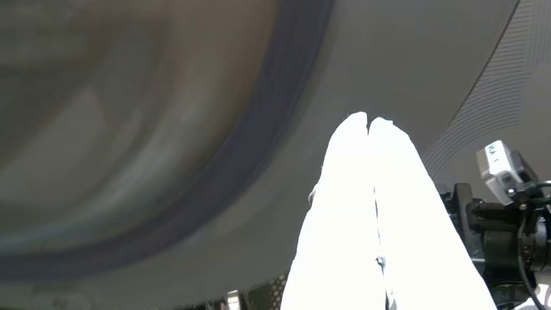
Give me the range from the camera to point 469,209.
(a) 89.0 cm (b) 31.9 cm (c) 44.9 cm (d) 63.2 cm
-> c
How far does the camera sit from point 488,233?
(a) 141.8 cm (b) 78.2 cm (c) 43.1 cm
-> c
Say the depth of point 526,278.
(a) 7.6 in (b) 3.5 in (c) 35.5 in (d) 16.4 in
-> d
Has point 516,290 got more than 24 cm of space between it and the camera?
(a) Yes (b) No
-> a
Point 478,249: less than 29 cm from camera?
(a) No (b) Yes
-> a
